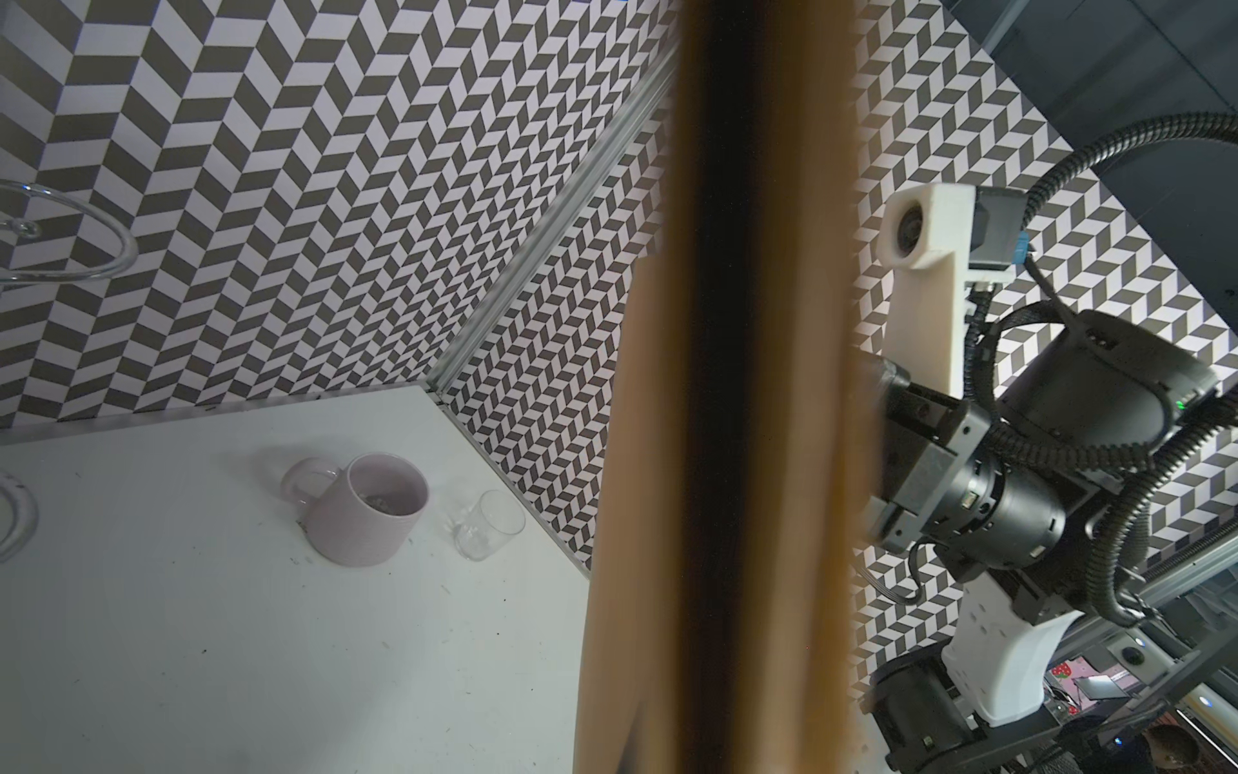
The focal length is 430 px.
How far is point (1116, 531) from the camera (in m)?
0.207
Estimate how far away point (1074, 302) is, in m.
0.597
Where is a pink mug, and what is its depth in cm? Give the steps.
Position in the image: (358, 520)
Edge pixels: (352, 461), (361, 565)
Span in pixels = √((361 - 352)² + (565 - 461)²) = 104 px
Actual span ≈ 11.3 cm
Distance from the camera = focal length · actual span / span in pixels = 430 · 11.3 / 104 = 46.7 cm
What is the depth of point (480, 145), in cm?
52.0
